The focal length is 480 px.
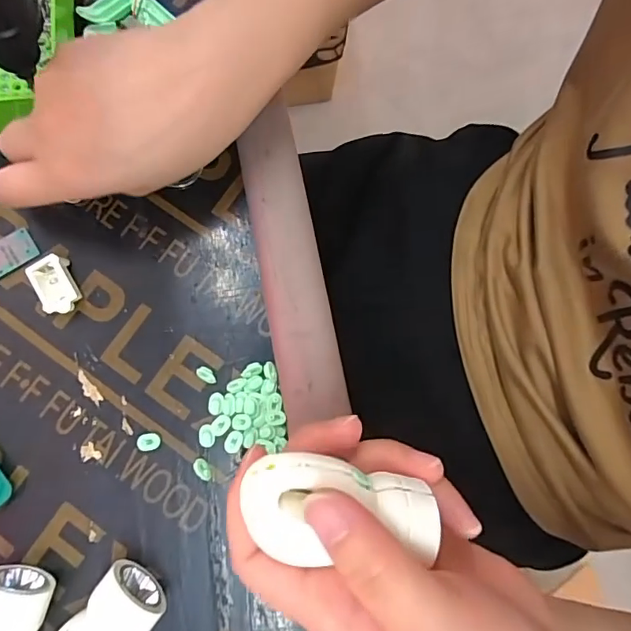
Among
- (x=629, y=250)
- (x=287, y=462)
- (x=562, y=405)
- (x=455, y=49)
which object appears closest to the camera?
(x=287, y=462)

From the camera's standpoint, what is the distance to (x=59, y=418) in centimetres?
24.3

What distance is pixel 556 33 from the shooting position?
1118 millimetres

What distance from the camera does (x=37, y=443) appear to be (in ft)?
0.79

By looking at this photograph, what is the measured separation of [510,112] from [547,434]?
1176 millimetres

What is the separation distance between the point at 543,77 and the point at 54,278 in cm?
132.2

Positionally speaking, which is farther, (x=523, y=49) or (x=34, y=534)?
(x=523, y=49)

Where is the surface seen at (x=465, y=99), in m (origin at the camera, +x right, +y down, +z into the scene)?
(0.375, -0.549, 1.206)

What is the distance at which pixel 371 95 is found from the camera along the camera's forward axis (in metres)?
1.12

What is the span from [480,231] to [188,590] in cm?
26.8

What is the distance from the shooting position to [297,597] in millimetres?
174

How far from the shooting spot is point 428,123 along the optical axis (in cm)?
122.1

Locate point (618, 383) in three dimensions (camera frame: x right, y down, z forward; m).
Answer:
(0.155, 0.033, 0.270)

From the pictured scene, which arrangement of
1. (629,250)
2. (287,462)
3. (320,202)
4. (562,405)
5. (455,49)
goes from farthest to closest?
(455,49)
(320,202)
(562,405)
(629,250)
(287,462)

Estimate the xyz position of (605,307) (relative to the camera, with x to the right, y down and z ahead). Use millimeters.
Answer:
(150, -6, 269)

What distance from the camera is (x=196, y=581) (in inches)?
9.49

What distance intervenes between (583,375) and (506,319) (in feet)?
0.16

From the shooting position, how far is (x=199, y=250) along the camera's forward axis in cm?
26.2

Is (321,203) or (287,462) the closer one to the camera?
(287,462)

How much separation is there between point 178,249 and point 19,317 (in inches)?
3.61

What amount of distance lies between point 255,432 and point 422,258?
0.20m

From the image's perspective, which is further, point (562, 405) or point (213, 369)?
point (562, 405)

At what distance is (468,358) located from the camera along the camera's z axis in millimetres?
328
